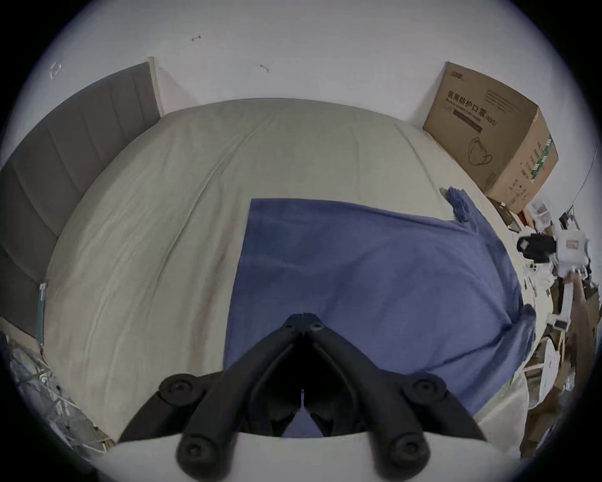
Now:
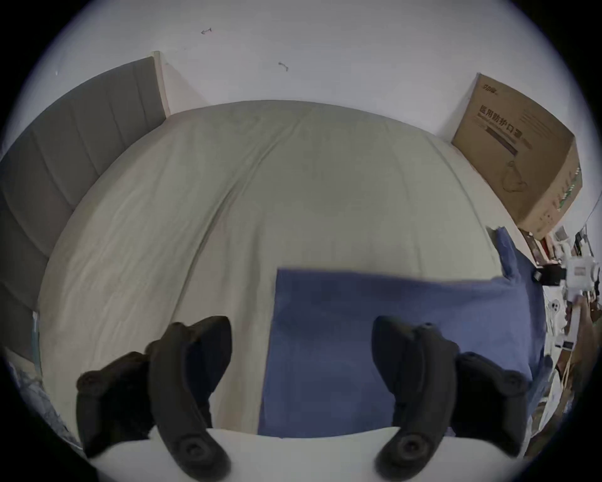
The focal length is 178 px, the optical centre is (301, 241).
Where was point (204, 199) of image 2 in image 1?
[204, 168]
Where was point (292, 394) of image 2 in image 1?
[258, 272]
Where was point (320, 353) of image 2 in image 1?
[279, 245]
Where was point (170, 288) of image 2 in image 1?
[179, 218]
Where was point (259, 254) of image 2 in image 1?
[242, 193]
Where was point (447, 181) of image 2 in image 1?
[403, 153]
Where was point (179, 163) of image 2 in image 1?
[182, 148]
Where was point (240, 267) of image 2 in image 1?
[229, 201]
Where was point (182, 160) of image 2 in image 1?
[183, 146]
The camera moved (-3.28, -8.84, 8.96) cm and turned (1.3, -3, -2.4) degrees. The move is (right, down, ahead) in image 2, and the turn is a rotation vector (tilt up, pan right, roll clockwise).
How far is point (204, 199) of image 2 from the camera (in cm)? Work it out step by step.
Match in image 1: (204, 168)
Lens distortion: too large to triangulate
Depth by eye ≈ 22.8 cm
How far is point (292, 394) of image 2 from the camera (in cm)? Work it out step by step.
Match in image 1: (258, 272)
Lens distortion: too large to triangulate
Depth by eye ≈ 11.2 cm
